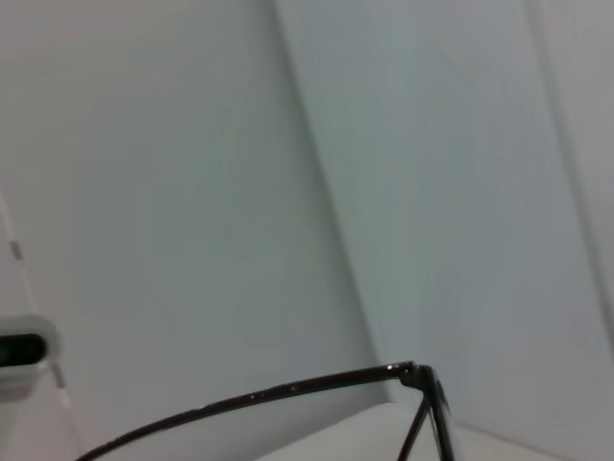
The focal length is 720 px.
- I want to know how far the spot at pixel (24, 159) is from the spot at pixel (125, 61).
[A] 78 mm
[B] 553 mm
[C] 287 mm
[D] 149 mm
- D
- Compared to the spot at pixel (584, 357), how much farther from the lens is the spot at pixel (488, 436)?
[A] 31 mm
[B] 15 mm
[C] 65 mm
[D] 135 mm
- D
- Which of the spot at pixel (211, 331) and the spot at pixel (517, 21) is at the greater distance from the camera?
[A] the spot at pixel (517, 21)
[B] the spot at pixel (211, 331)
- B
- Looking at this photo, what's the depth of the spot at pixel (193, 148)?
[A] 809 mm
[B] 1745 mm
- A
- What's the depth to the spot at pixel (24, 159)?
[A] 731 mm
[B] 261 mm
[C] 437 mm
[D] 156 mm
- A
- Depth reading at the spot at pixel (125, 61)?
[A] 2294 mm
[B] 1331 mm
[C] 448 mm
[D] 772 mm
- D
- Based on this photo, what's the distance between the spot at pixel (517, 21) and the spot at pixel (584, 357)?
[A] 157 mm
[B] 521 mm
[C] 286 mm
- C
